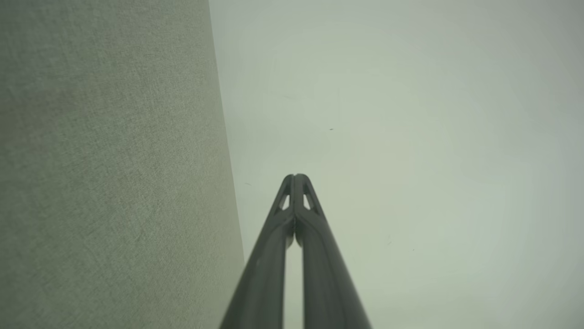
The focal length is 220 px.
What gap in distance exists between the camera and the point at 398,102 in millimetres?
534

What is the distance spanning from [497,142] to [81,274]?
80.9cm

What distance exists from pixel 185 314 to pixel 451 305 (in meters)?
0.972

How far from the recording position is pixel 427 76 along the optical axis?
50.0 cm

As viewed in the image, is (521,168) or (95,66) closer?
(95,66)

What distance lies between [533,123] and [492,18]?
0.291m

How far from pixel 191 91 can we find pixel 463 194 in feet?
2.456

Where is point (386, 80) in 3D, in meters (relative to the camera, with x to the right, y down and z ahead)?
(0.224, -0.218, 0.514)

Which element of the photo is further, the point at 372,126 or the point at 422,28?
the point at 372,126

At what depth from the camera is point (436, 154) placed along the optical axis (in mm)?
584

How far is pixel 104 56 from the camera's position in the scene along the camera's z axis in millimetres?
139

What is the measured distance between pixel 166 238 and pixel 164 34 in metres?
0.192

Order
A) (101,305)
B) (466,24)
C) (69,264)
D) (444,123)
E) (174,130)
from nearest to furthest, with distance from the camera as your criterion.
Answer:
(69,264)
(101,305)
(174,130)
(466,24)
(444,123)

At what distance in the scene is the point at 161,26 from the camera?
19.3 cm

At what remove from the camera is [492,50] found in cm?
46.7

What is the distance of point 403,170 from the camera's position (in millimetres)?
614

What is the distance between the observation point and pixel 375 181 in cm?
64.5

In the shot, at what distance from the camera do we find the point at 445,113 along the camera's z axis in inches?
21.02

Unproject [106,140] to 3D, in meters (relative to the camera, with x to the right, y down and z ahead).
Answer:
(-0.125, -0.021, 0.144)

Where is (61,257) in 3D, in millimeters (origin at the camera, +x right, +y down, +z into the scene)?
(-133, 49, 119)

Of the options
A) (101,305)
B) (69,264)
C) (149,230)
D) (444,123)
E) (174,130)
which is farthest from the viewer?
(444,123)

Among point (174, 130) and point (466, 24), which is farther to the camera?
point (466, 24)

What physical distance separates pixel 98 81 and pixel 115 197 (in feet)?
0.256
